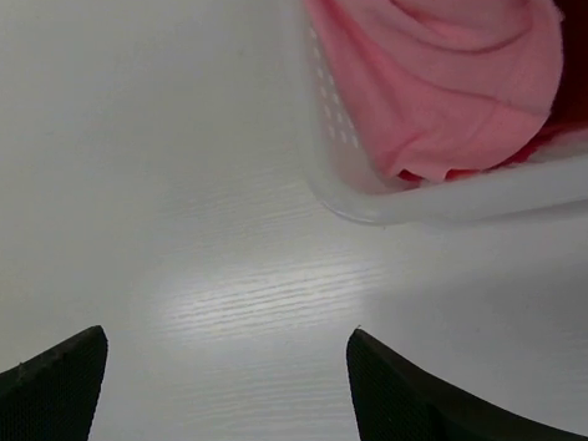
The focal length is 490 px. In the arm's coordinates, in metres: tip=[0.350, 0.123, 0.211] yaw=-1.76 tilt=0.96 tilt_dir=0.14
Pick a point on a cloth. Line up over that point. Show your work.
Cloth: pixel (447, 67)
Where the gripper would land: (363, 309)
Error right in the picture ≈ 0.059 m
Error up in the picture ≈ 0.118 m
Picture right, in the arm's axes = (cos(yaw), sin(yaw)) = (cos(-1.76), sin(-1.76)) = (-0.188, -0.982)
Picture up, in the arm's axes = (-sin(yaw), cos(yaw)) = (0.982, -0.188)
Move = error right × picture right + error up × picture up = 0.059 × (-0.188, -0.982) + 0.118 × (0.982, -0.188) = (0.105, -0.080) m
New position = tip + move = (0.350, 0.123) + (0.105, -0.080) = (0.455, 0.043) m
Distance to move = √(0.105² + (-0.080)²) = 0.132 m
Lined up before the move (within 0.02 m)? 0.132 ≥ 0.02, so no
